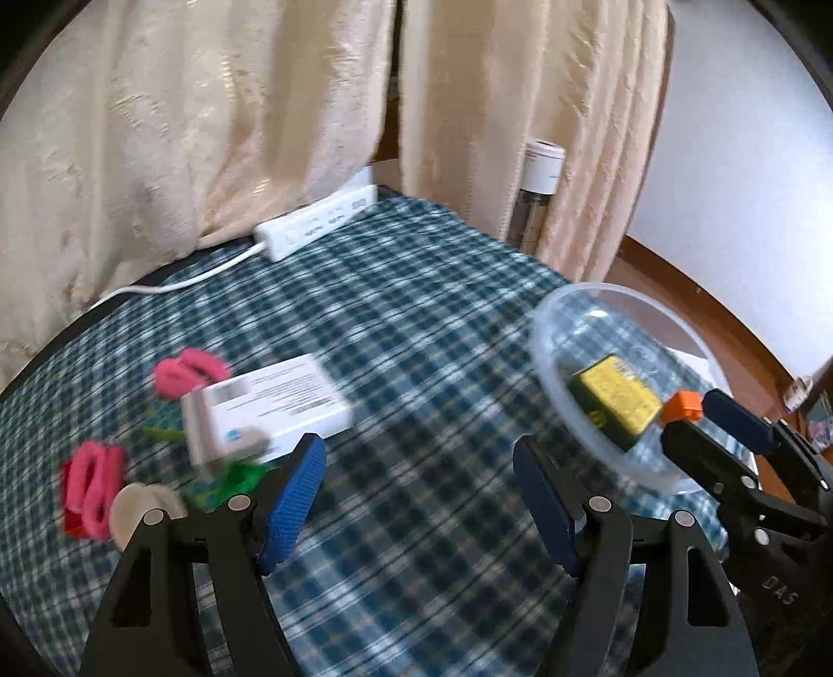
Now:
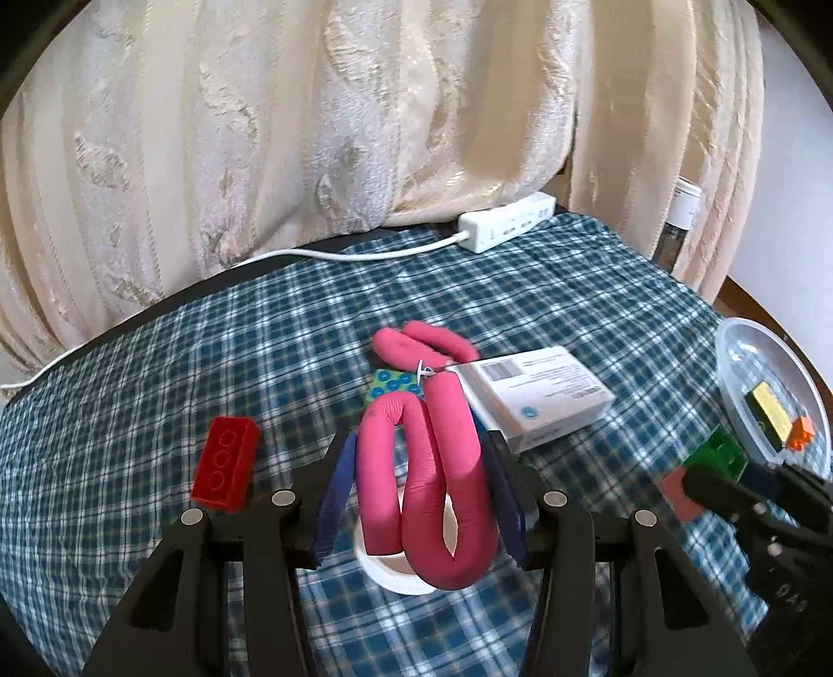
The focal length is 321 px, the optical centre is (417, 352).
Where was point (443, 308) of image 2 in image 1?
[225, 328]
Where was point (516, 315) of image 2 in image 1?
[290, 324]
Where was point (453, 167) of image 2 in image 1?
[259, 177]
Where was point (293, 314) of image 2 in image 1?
[118, 353]
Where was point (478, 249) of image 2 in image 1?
[276, 257]
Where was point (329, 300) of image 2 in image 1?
[143, 335]
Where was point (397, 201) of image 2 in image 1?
[203, 224]
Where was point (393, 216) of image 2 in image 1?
[203, 239]
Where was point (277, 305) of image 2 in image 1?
[109, 346]
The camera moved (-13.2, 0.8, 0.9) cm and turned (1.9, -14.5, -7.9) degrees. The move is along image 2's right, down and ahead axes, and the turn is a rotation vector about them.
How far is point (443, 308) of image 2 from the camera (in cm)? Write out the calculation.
In image 1: (225, 328)
Lens distortion: too large to triangulate
Estimated depth ≈ 29.6 cm
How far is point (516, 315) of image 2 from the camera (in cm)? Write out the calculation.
In image 1: (290, 324)
Lens distortion: too large to triangulate
Estimated depth ≈ 28.8 cm
